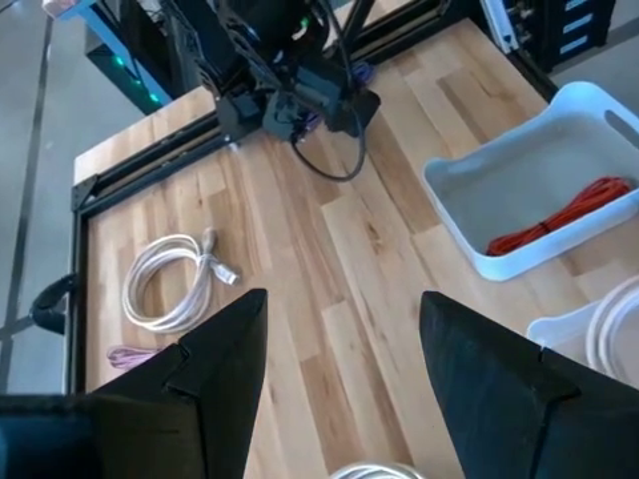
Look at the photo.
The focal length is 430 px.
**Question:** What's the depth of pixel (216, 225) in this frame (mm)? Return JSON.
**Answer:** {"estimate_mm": 657}

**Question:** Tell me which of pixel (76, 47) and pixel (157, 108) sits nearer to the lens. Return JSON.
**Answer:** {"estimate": "pixel (157, 108)"}

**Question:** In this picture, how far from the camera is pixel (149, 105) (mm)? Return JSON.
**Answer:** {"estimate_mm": 2137}

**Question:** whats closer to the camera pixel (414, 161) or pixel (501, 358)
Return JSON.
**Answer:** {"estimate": "pixel (501, 358)"}

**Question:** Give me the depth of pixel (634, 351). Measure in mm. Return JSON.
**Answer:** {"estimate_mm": 398}

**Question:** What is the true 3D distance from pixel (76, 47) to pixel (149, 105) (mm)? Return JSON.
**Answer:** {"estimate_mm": 1630}

